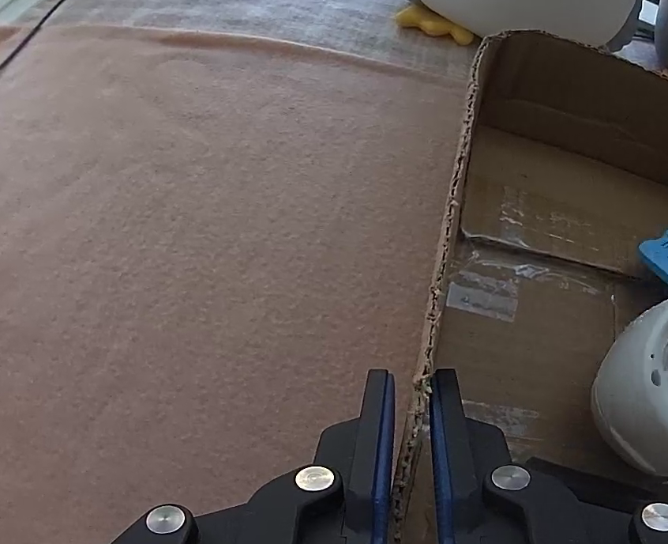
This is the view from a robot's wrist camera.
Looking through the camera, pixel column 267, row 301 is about 0.19 metres away.
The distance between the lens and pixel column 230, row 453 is 0.16 metres.
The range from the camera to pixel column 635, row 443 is 0.12 metres.
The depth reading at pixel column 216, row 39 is 0.28 metres.
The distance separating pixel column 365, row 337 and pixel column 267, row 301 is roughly 0.04 metres.
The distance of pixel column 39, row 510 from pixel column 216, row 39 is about 0.28 metres.
